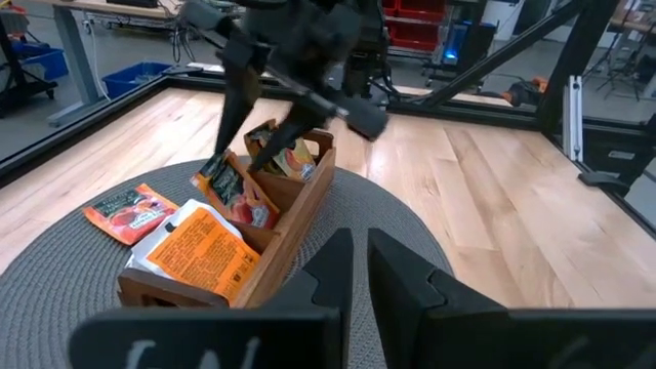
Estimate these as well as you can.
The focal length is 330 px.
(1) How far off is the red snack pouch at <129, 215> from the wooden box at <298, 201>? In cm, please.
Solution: about 17.0 cm
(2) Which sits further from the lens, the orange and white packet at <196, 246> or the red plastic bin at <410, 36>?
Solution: the red plastic bin
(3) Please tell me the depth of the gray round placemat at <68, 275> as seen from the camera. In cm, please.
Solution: about 26.1 cm
